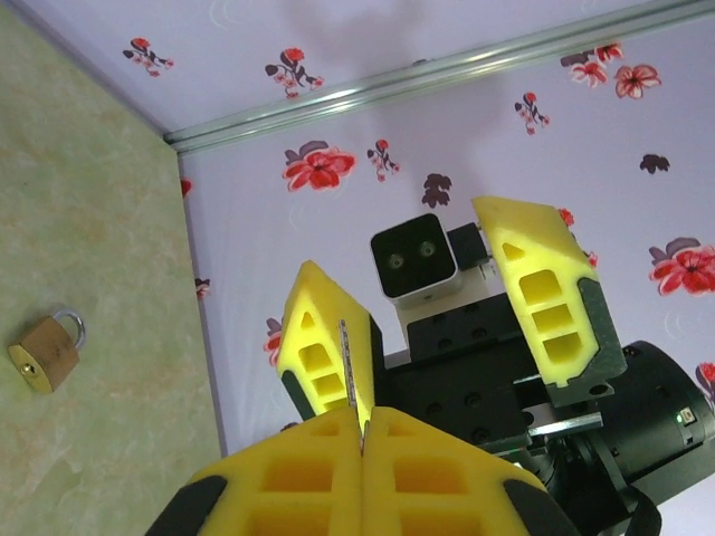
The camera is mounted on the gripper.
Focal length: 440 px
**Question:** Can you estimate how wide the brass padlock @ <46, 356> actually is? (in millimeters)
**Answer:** Roughly 44 millimeters.

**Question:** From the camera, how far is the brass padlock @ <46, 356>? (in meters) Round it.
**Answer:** Roughly 0.33 meters.

